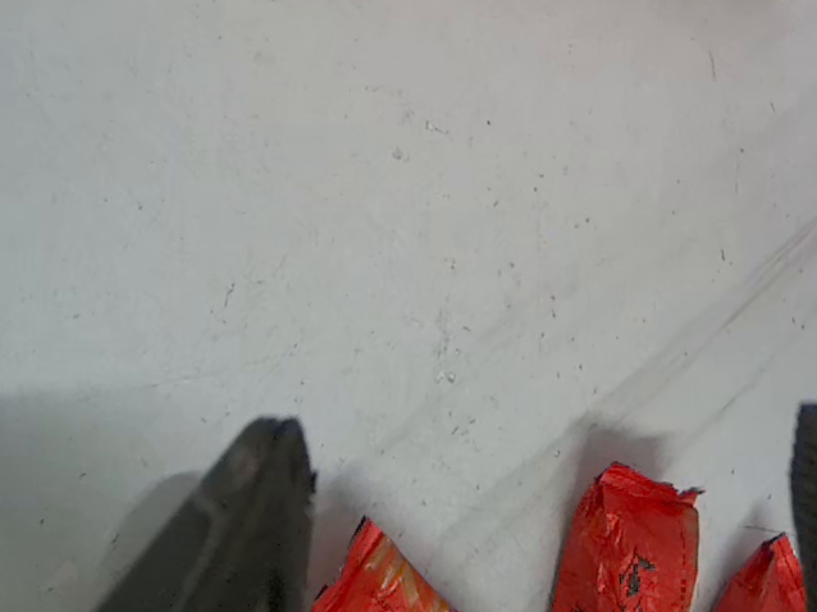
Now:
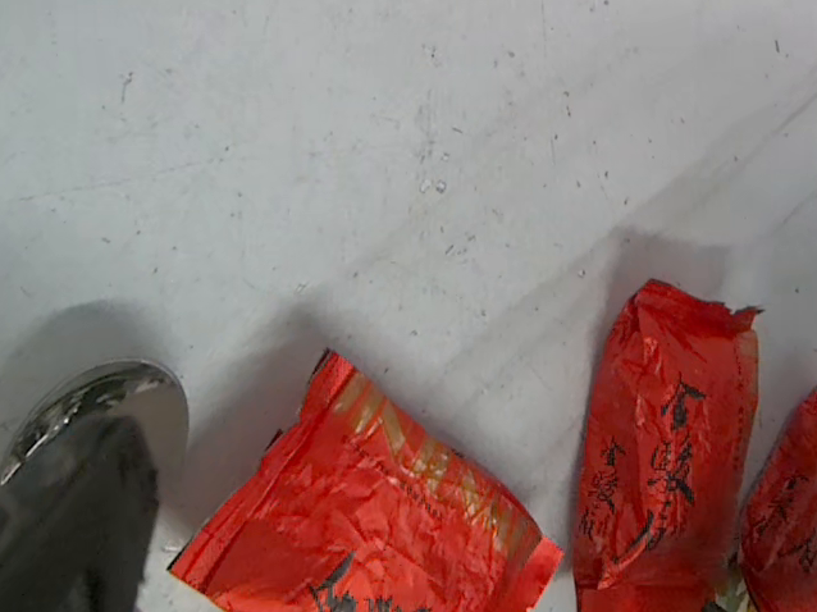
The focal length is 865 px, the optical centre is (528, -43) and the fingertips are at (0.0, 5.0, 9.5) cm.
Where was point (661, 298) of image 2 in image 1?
[621, 479]
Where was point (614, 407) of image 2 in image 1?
[578, 574]
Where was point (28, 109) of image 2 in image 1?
[159, 314]
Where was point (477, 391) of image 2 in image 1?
[468, 555]
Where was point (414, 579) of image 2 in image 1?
out of view
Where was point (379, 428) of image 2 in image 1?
[399, 585]
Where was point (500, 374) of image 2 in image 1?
[488, 541]
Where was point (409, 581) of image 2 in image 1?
out of view
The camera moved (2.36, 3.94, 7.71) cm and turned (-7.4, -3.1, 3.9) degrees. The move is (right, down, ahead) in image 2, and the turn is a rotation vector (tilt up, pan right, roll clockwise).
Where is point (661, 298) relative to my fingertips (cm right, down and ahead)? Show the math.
Same point in image 1: (621, 479)
Lens distortion: small, but non-square pixels can throw off triangulation
Estimated depth ~ 28.1 cm
Right of the camera ~ 4.3 cm
Down from the camera ~ 10.4 cm
From the fingertips = (right, down, depth) - fingertips = (4.3, 10.4, 28.1) - (0.0, 5.0, 9.5) = (4.3, 5.4, 18.6) cm
Between the fingers? no
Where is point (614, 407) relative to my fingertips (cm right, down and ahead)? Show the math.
Same point in image 1: (578, 574)
Lens distortion: small, but non-square pixels can throw off triangulation
Estimated depth ~ 27.4 cm
Right of the camera ~ 2.7 cm
Down from the camera ~ 13.4 cm
From the fingertips = (right, down, depth) - fingertips = (2.7, 13.4, 27.4) - (0.0, 5.0, 9.5) = (2.7, 8.4, 17.9) cm
Between the fingers? no
